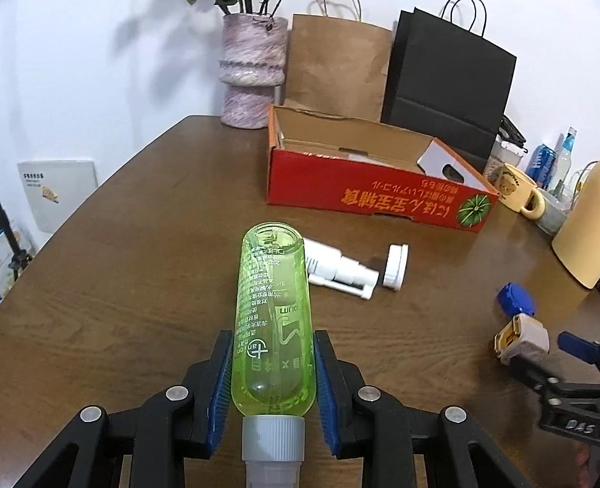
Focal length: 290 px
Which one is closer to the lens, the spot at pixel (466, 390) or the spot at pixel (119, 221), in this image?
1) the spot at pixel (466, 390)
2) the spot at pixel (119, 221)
1
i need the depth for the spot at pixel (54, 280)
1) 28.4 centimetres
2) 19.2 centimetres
2
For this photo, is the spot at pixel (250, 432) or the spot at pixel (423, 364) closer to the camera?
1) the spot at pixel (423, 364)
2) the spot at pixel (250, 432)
2
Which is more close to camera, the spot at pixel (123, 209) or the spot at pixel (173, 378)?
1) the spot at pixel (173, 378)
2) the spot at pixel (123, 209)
1
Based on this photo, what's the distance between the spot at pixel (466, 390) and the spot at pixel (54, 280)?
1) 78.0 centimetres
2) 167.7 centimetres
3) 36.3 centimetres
3
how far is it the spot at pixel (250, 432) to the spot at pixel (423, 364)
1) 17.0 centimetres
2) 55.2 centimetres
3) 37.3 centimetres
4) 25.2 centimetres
1
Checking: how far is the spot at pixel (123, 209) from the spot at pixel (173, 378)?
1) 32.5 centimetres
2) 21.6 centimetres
2
